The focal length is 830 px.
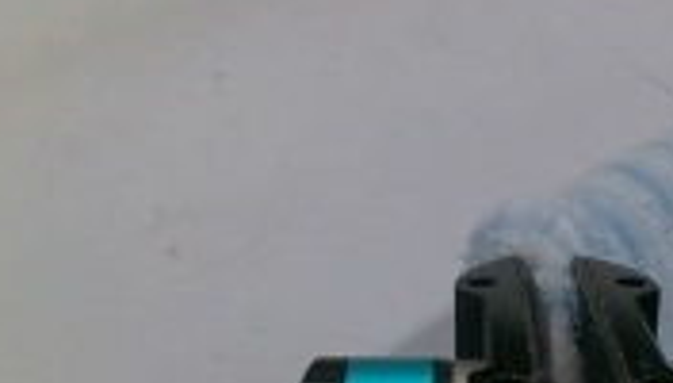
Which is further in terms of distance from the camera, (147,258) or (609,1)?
(609,1)

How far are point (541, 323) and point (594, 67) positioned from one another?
0.173m

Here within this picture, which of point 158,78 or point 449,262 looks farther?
point 158,78

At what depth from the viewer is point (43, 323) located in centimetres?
17.5

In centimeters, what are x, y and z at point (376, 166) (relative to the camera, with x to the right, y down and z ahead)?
(1.1, -0.6, 21.4)

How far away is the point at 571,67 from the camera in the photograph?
0.823 feet

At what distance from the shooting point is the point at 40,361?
0.169m

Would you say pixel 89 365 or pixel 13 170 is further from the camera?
pixel 13 170

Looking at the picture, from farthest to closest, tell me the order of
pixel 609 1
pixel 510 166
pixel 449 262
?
pixel 609 1
pixel 510 166
pixel 449 262

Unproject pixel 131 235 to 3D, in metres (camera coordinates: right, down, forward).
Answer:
(-0.044, 0.010, 0.193)

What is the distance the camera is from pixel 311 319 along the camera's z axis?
7.04 inches

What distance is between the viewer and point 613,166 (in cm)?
21.0

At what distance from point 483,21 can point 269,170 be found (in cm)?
9.5

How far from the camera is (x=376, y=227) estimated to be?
0.199 metres

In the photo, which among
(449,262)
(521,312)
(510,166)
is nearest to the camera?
(521,312)

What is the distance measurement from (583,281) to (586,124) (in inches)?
5.47

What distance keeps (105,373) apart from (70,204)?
47 millimetres

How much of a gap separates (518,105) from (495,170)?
0.095 ft

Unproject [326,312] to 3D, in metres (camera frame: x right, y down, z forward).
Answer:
(-0.002, 0.026, 0.180)

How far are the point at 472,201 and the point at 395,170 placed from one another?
21 mm

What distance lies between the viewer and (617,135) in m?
0.229

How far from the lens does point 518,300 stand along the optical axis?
0.095 m

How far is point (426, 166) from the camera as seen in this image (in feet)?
0.705
